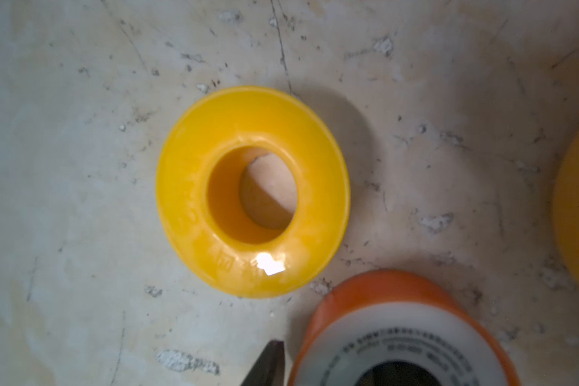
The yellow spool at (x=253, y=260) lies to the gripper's left.
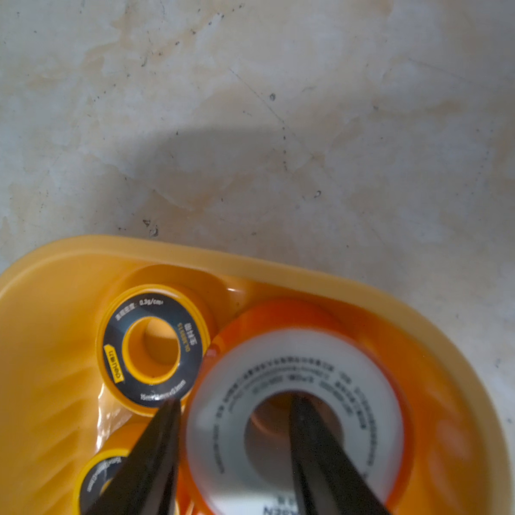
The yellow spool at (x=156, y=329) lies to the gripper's left.
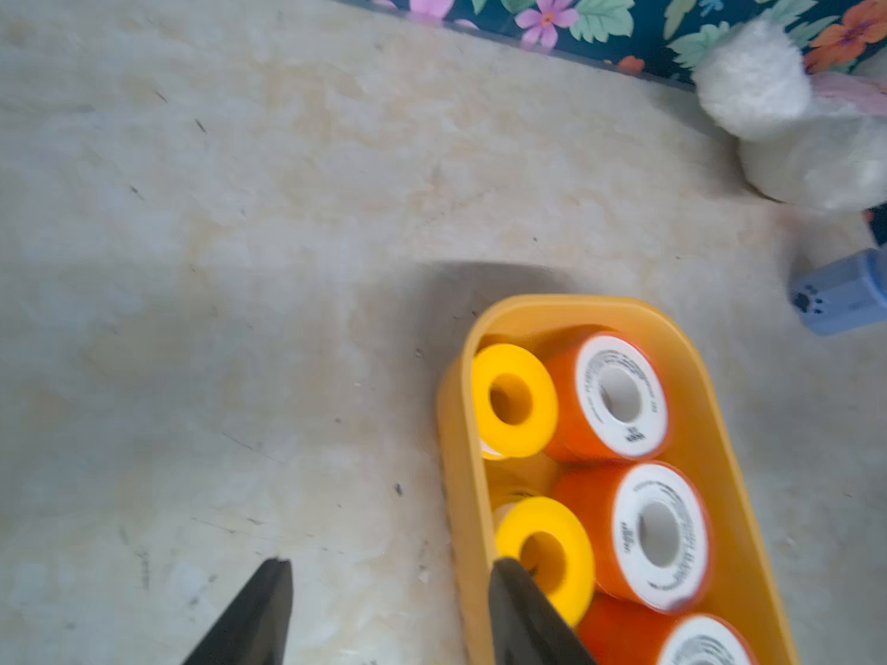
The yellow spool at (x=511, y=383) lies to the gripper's right.
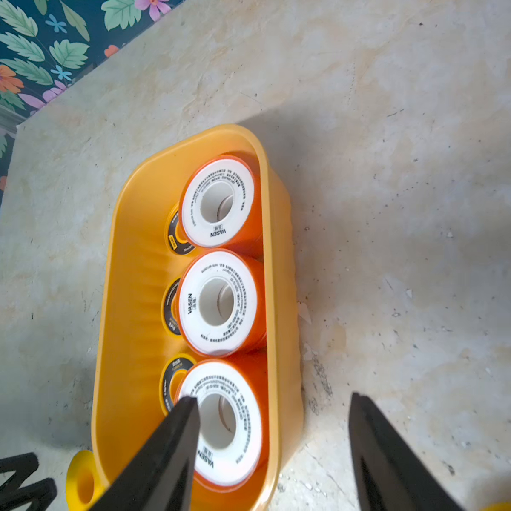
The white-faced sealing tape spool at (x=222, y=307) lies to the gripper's left.
